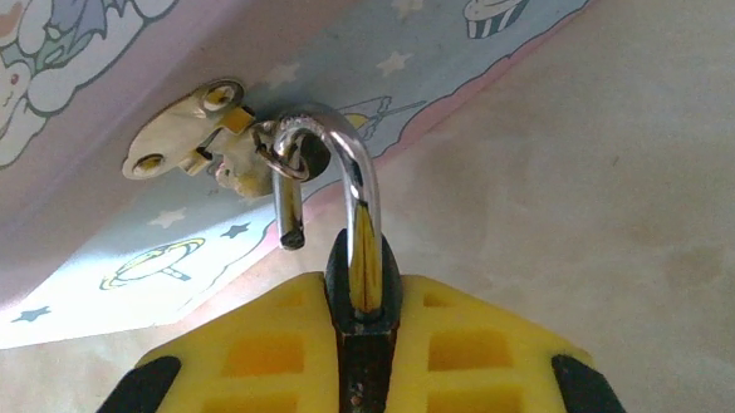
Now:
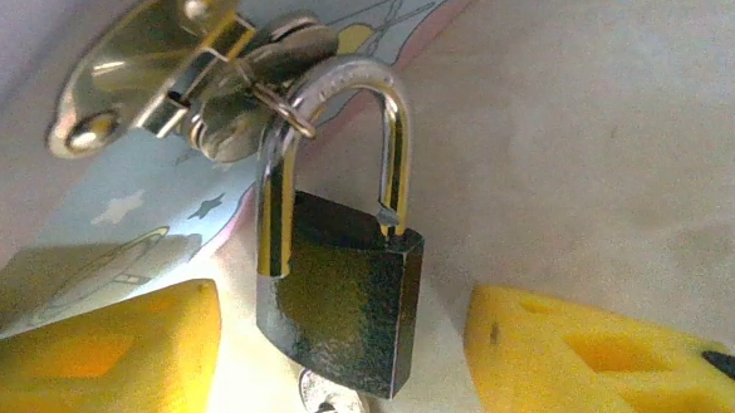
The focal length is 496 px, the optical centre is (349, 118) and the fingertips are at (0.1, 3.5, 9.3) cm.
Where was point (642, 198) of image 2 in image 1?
[638, 220]
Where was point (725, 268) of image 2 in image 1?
[711, 287]
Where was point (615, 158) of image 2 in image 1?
[615, 184]
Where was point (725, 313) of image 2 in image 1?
[706, 328]
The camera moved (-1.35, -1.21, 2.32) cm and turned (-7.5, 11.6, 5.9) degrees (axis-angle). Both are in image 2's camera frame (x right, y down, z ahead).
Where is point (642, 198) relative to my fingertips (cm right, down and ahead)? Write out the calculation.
Same point in image 1: (638, 220)
Lens distortion: small
Corrected for the turn = (638, 220) rotated by (7.5, -11.6, -5.9) degrees = (518, 125)
Parallax in x = 518 - 642 = -124 px
Pixels from centre = 518 - 349 = 169 px
Depth = (focal length · move right - pixels from centre · move ahead) / parallax = (496 · (-1.35) - 169 · 2.32) / (-124) = (-669.6 - 392.08) / (-124) = -1061.68 / (-124) = 8.6 cm
Right of the camera = (x - centre x) · depth / focal length = (642 - 349) · 8.6 / 496 = 5.1 cm
Down from the camera = (y - centre y) · depth / focal length = (198 - 118) · 8.6 / 496 = 1.4 cm
From the fingertips = (right, down, depth) - fingertips = (5.1, 1.4, 8.6) - (0.1, 3.5, 9.3) = (5.0, -2.1, -0.7) cm
If I closed now, would that point be between the fingertips? no
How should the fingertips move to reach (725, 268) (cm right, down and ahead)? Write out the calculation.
Same point in image 1: (711, 287)
Lens distortion: small
Corrected for the turn = (711, 287) rotated by (7.5, -11.6, -5.9) degrees = (578, 175)
Parallax in x = 578 - 725 = -147 px
Pixels from centre = 578 - 349 = 229 px
Depth = (focal length · move right - pixels from centre · move ahead) / parallax = (496 · (-1.35) - 229 · 2.32) / (-147) = (-669.6 - 531.28) / (-147) = -1200.88 / (-147) = 8.2 cm
Right of the camera = (x - centre x) · depth / focal length = (725 - 349) · 8.2 / 496 = 6.2 cm
Down from the camera = (y - centre y) · depth / focal length = (268 - 118) · 8.2 / 496 = 2.5 cm
From the fingertips = (right, down, depth) - fingertips = (6.2, 2.5, 8.2) - (0.1, 3.5, 9.3) = (6.1, -1.0, -1.1) cm
If I closed now, would that point be between the fingertips? no
